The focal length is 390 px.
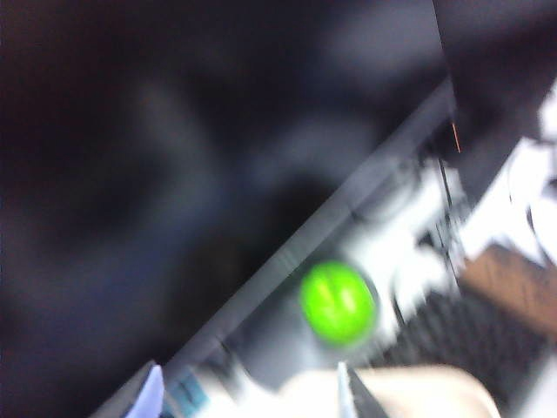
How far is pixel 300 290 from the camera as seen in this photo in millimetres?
569

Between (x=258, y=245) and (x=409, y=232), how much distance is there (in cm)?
27.9

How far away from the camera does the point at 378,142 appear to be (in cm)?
45.3

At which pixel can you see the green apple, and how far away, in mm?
(338, 303), 439 mm

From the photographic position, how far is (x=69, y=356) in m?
0.317

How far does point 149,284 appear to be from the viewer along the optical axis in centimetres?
33.9

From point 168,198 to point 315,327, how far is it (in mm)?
226

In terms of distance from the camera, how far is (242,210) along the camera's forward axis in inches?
14.69

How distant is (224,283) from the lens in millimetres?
386

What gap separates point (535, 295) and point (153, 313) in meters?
0.378

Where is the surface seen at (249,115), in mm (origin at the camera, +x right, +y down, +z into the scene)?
(-32, -83, 347)

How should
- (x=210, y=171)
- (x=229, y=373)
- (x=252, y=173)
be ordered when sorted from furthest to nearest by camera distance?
(x=229, y=373) > (x=252, y=173) > (x=210, y=171)

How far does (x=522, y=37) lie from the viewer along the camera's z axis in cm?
52.0

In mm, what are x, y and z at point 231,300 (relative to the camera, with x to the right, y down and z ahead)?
(-54, 90, 396)

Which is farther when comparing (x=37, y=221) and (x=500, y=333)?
(x=500, y=333)

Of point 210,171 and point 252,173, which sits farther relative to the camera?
point 252,173

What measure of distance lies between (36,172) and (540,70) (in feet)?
2.080

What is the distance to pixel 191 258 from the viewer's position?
0.356 metres
